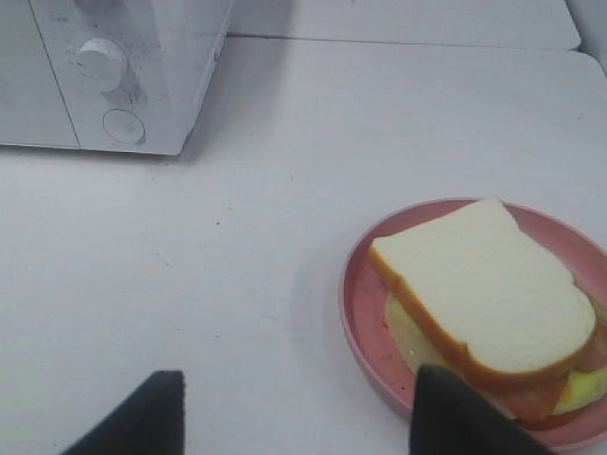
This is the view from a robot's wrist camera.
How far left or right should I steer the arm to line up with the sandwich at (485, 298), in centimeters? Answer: 12.2cm to the right
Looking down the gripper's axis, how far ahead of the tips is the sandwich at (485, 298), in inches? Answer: 9.0in
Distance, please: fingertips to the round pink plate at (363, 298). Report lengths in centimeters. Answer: 30.2cm
